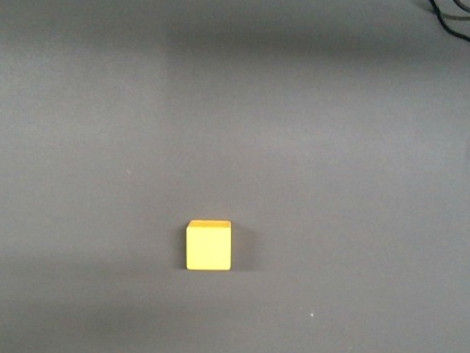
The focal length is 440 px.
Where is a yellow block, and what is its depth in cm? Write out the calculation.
Pixel: (209, 238)
Opposite edges: (186, 245), (230, 245)
Size in the image = 230 − 186 = 44 px
Actual size ≈ 5.0 cm
Depth = focal length × actual size ÷ size in the image = 440 × 5.0 ÷ 44 = 50.0 cm
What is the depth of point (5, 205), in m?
0.55
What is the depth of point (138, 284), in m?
0.56
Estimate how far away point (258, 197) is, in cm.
53.9
